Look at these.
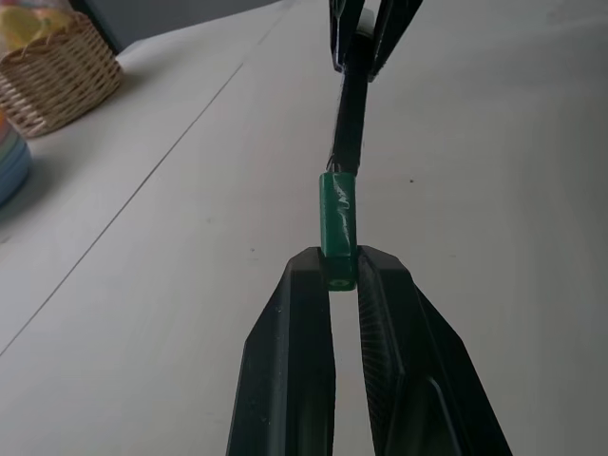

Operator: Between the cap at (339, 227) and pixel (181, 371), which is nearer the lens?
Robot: the cap at (339, 227)
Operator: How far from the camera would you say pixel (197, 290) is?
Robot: 206mm
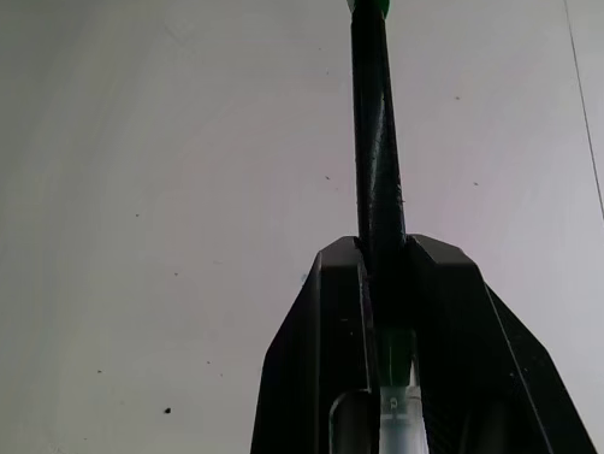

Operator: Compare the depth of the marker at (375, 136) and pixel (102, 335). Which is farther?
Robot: pixel (102, 335)
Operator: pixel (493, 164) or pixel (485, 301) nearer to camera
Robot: pixel (485, 301)
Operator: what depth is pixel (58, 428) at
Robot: 129mm
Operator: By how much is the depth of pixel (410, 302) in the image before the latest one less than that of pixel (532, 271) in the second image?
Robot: 183mm
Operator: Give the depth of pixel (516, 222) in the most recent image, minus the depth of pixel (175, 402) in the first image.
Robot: 102mm
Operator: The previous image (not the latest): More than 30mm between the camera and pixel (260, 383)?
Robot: yes
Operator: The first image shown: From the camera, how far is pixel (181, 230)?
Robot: 251mm
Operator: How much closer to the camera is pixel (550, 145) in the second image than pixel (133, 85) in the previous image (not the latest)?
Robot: 201mm
